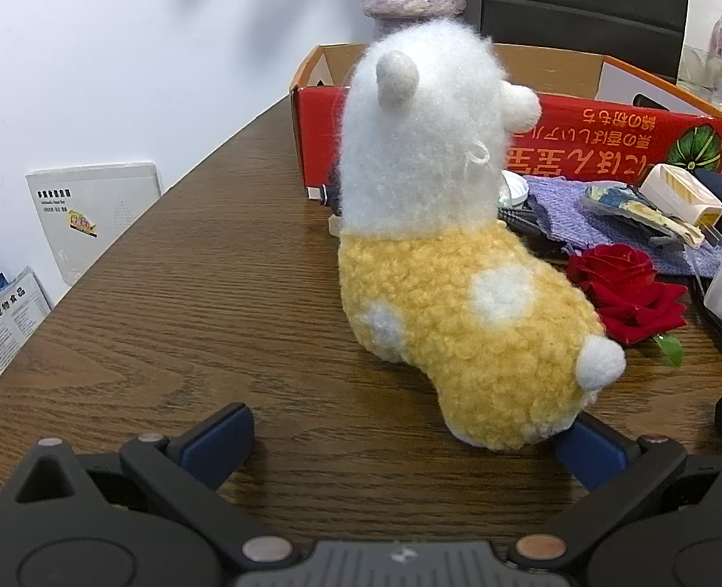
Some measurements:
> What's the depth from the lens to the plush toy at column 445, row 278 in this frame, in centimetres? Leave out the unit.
13.1
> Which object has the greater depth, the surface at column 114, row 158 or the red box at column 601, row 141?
surface at column 114, row 158
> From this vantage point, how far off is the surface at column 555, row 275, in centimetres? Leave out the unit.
12.6
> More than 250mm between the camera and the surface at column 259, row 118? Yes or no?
Yes
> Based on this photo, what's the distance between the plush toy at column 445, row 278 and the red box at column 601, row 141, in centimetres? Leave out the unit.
21.6
